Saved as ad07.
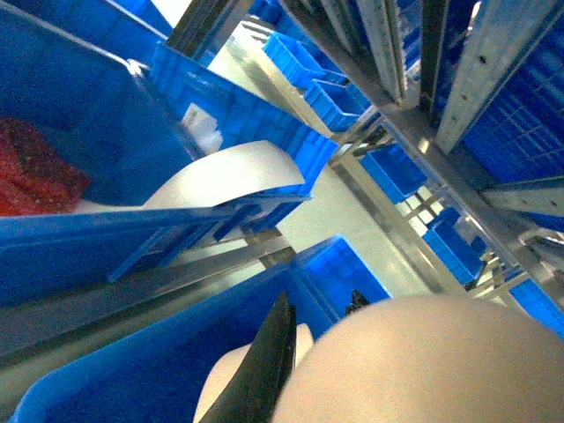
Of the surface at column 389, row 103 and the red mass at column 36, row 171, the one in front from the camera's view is the red mass at column 36, row 171.
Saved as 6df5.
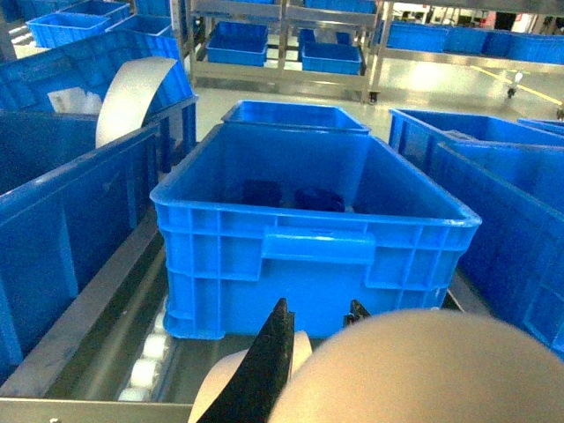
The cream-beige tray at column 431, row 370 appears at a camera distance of 5.7 cm.
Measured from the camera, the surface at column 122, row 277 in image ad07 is 45.2 cm away.
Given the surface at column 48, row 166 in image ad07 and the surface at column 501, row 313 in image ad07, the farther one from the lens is the surface at column 48, row 166 in image ad07.
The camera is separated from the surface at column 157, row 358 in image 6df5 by 38.9 cm.
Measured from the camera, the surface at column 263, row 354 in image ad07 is 7.5 cm away.
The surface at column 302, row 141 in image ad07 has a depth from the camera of 69.1 cm.
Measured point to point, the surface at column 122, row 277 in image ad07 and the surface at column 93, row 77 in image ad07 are 31.9 cm apart.
